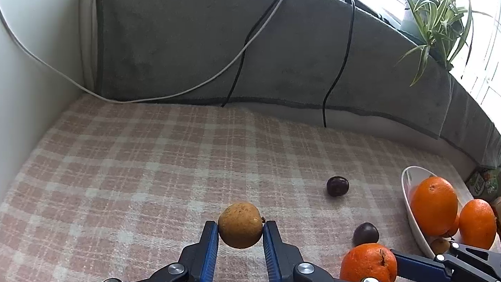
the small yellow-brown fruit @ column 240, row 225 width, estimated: 2.7 cm
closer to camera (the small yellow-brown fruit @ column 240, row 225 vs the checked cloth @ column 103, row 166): The small yellow-brown fruit
